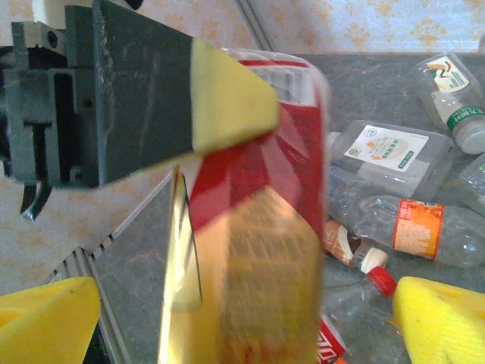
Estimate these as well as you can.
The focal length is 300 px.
Does the bottle at column 398, row 157 appear to the left of the jaws?
no

Which side of the white label at column 383, row 147 are the gripper jaws on in the image, right or left?
left

